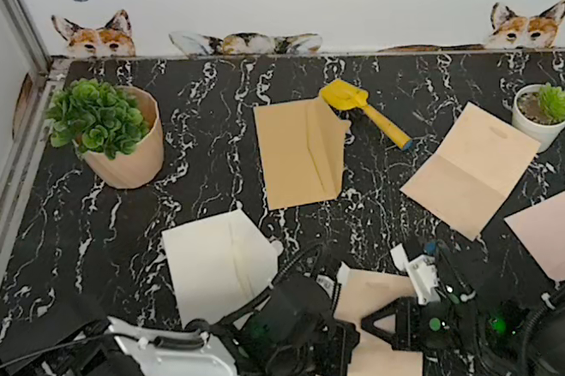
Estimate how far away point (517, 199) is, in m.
1.038
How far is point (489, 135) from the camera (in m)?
1.077
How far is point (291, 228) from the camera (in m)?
1.004
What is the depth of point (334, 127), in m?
1.107
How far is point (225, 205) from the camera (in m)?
1.029
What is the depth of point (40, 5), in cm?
117.3
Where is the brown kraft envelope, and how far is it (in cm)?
(303, 143), 110.5 cm
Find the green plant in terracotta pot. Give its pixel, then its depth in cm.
(119, 130), 92.9 cm
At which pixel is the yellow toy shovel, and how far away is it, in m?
(345, 97), 1.151 m
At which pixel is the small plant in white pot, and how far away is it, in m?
(544, 110), 1.027 m
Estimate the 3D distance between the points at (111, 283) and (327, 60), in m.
0.563
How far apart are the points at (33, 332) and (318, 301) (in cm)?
31.7
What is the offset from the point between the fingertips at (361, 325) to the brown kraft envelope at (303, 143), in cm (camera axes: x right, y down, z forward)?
-8.8, -24.5, 20.5
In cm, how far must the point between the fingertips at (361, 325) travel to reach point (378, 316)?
3.7
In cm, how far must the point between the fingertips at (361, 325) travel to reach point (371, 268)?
9.0
